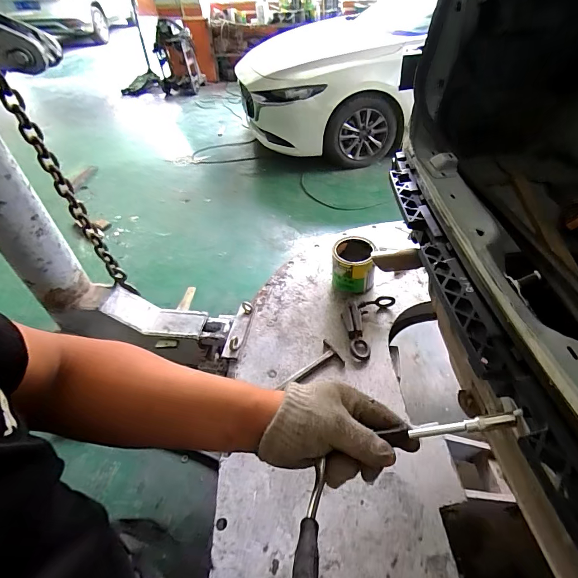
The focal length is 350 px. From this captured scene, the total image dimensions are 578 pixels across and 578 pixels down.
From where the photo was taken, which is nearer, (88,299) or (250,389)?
(250,389)

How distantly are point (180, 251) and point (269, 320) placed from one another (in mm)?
1341

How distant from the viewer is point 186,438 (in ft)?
1.284

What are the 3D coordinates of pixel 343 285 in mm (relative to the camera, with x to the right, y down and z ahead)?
(208, -23, 1260)

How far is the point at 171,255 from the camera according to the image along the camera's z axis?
234.5 cm

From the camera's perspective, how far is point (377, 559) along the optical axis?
0.773 metres

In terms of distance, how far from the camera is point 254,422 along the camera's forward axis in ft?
1.192

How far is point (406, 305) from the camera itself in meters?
1.229

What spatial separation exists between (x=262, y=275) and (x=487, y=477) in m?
1.503

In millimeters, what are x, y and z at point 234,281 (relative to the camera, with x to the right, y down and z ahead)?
(-304, -67, 2190)

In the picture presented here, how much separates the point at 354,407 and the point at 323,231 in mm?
2140

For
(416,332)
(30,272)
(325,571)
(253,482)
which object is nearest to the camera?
(325,571)

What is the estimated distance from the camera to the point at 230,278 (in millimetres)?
2207

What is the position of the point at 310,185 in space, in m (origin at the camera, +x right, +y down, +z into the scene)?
(0.190, -0.844, 2.744)

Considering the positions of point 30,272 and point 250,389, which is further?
point 30,272

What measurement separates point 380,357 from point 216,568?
624 mm

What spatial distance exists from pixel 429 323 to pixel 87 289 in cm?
152.2

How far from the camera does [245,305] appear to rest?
125.6cm

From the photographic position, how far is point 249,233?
8.228ft

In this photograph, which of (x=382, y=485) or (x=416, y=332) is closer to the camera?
(x=382, y=485)

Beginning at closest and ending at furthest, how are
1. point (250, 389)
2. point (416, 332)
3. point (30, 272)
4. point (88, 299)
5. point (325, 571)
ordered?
point (250, 389) → point (325, 571) → point (30, 272) → point (88, 299) → point (416, 332)

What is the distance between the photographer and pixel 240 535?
0.841 meters

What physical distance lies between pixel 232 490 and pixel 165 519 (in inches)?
23.66
